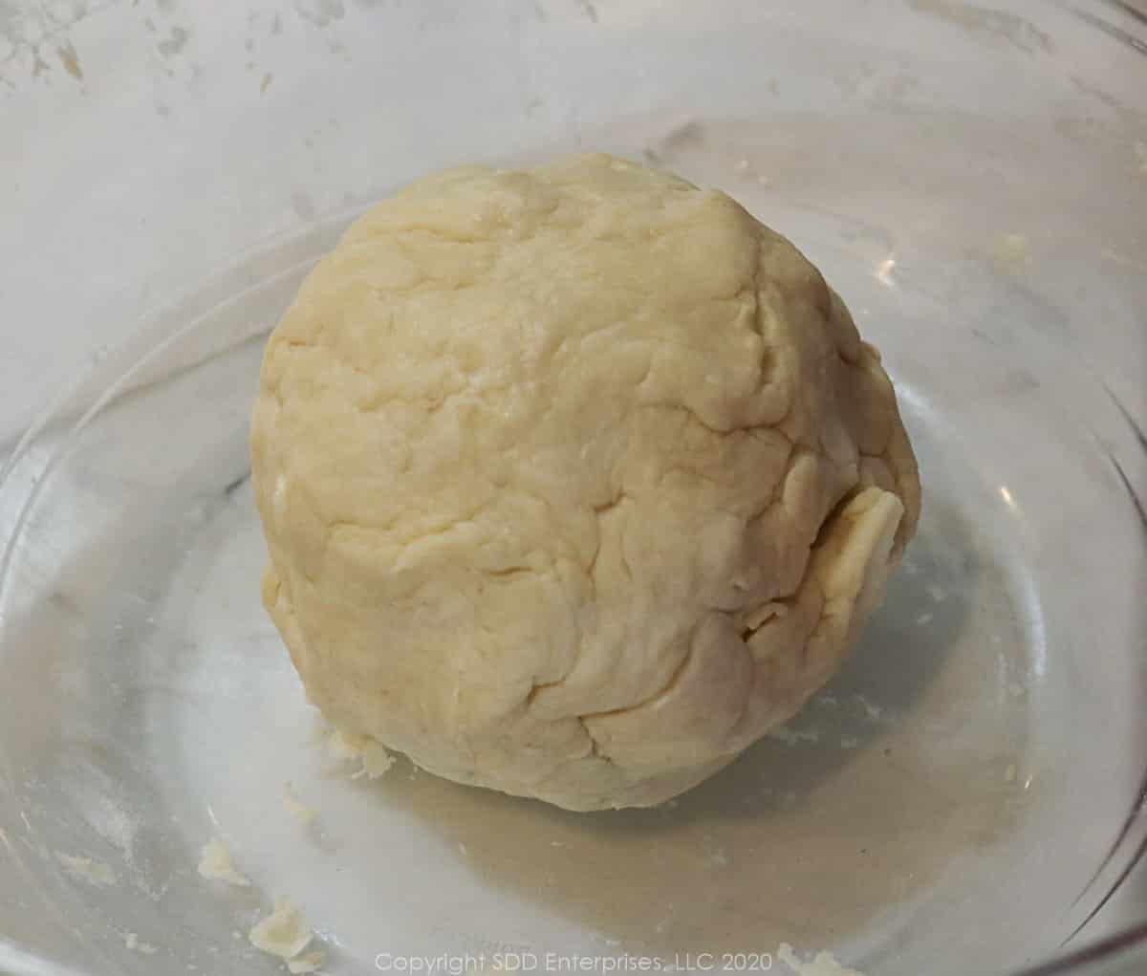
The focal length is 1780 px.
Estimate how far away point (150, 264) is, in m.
0.411
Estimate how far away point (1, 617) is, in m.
0.363
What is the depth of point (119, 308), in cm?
40.7
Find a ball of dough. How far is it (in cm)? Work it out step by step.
Location: (573, 482)
Edges: (262, 400), (895, 560)
Size in the image = √((895 − 262)² + (560 − 400)²) = 653 px
Actual size ≈ 10.6 cm
Distance from the camera = focal length × actual size / size in the image = 1780 × 10.6 / 653 = 28.9 cm
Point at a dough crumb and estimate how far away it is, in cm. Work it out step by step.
Location: (360, 752)
Edges: (329, 739), (389, 769)
Size in the image = √((389 − 329)² + (769 − 739)²) = 67 px
Actual size ≈ 1.3 cm
Distance from the camera = focal length × actual size / size in the image = 1780 × 1.3 / 67 = 34.5 cm
